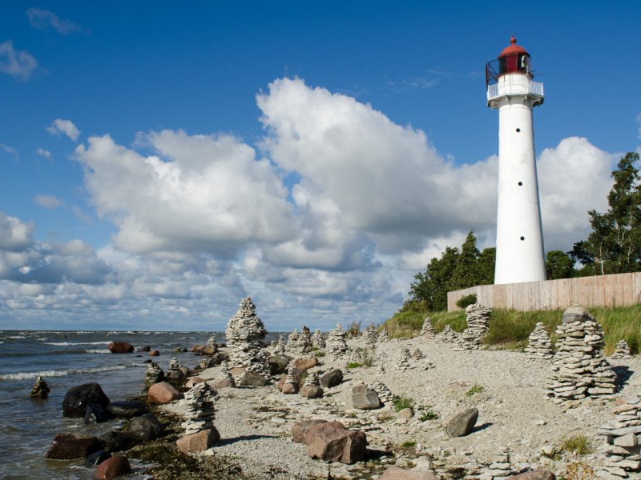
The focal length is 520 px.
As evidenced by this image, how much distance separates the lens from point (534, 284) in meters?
26.8

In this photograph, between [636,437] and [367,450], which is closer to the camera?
[636,437]

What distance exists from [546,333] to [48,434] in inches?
615

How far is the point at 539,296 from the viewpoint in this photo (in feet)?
86.2

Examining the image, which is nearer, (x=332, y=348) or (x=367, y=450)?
(x=367, y=450)

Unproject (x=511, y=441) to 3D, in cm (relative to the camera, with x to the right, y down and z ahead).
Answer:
(380, 401, 1019)

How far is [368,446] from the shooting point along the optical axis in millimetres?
11237

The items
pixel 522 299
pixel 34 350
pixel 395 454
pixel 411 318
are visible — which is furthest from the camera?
pixel 34 350

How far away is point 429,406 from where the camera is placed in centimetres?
1351

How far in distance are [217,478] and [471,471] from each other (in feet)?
15.7

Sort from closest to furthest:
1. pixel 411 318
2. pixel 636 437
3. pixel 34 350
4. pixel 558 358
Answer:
pixel 636 437, pixel 558 358, pixel 411 318, pixel 34 350

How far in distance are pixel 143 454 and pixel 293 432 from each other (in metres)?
3.52

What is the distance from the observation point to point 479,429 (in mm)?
11097

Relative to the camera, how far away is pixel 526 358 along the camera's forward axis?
17055 mm

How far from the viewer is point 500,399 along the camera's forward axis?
498 inches

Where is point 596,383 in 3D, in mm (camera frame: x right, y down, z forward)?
(6255, 3260, 11601)

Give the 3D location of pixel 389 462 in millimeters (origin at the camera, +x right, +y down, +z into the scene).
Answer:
(1379, 4419, 10225)

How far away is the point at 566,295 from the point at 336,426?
17912 millimetres

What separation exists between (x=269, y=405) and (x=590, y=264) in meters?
29.8

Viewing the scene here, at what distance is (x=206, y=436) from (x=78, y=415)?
26.4ft

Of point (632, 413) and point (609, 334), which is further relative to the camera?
point (609, 334)

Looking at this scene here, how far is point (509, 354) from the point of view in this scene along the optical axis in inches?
741

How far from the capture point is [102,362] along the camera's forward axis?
40.9 metres
